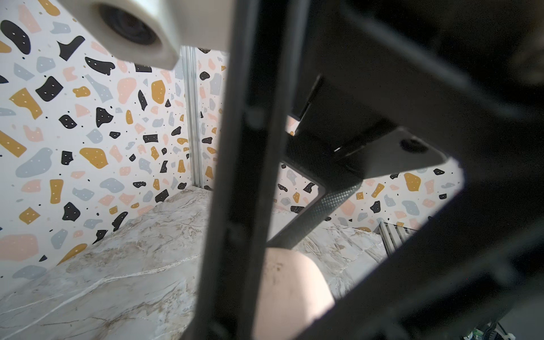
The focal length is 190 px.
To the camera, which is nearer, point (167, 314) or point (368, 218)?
point (167, 314)

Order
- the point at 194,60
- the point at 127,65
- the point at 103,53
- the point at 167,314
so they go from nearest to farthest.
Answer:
the point at 167,314 → the point at 103,53 → the point at 127,65 → the point at 194,60

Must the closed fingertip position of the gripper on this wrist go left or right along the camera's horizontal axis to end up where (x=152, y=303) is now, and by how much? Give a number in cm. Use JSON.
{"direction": "left", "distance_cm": 21.3}

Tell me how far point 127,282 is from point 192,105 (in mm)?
551

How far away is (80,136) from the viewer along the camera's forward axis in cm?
42.0

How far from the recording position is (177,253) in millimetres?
463

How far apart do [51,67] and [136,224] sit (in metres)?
0.366

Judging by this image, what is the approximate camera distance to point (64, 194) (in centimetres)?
41.4

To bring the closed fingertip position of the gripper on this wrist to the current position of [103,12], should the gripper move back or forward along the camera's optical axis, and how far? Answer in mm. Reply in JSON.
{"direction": "back", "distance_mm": 26}

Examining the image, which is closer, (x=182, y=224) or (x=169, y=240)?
(x=169, y=240)

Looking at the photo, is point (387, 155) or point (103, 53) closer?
point (387, 155)

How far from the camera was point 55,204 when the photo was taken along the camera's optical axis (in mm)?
402

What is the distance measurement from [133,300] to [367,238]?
0.598 m

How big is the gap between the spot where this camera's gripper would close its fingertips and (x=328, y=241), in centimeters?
49.7

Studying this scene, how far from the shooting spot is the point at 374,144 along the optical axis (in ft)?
0.251

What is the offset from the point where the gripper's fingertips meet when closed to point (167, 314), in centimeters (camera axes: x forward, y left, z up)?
(24.3, 18.0, -17.3)

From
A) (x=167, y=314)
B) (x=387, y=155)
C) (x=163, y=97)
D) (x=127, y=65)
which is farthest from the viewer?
(x=163, y=97)

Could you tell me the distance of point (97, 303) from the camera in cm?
34.2

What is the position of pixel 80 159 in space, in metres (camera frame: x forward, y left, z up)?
(0.429, 0.426, 0.043)

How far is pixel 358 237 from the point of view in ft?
1.887

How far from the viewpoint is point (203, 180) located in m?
0.832

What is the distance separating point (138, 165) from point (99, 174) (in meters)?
0.104

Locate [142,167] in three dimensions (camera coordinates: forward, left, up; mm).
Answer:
(581, 384, 35)

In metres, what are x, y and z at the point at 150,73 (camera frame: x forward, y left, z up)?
(0.547, 0.339, 0.284)

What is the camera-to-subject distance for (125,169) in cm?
53.3

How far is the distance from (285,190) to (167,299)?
488 millimetres

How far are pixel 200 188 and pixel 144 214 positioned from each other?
217 mm
